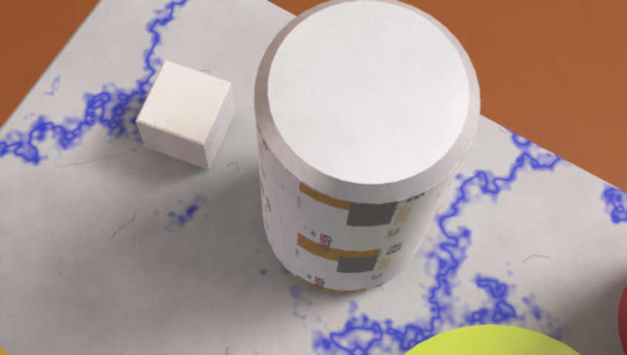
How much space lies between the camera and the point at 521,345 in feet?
1.11

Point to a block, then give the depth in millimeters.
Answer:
[186,114], 361 millimeters

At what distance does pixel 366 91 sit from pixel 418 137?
20mm

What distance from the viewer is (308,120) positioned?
0.854 feet

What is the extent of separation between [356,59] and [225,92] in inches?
4.29

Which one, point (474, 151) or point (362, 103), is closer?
point (362, 103)

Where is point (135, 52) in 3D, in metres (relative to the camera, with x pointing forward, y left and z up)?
(0.402, 0.078, 0.054)

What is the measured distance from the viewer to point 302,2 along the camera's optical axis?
1.27 metres

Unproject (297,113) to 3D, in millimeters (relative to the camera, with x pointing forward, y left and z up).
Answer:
(261, 5, 18)

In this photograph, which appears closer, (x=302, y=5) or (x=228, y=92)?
(x=228, y=92)

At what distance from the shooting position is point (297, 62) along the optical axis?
0.874 ft

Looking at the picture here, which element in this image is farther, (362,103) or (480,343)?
(480,343)

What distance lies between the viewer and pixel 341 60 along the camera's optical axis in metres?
0.27

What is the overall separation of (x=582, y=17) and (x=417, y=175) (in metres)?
1.10

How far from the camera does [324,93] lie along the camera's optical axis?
0.864 ft

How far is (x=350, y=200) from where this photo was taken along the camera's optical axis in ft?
0.84

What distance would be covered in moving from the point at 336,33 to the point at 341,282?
0.367 feet

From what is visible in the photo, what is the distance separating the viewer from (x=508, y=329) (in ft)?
1.12
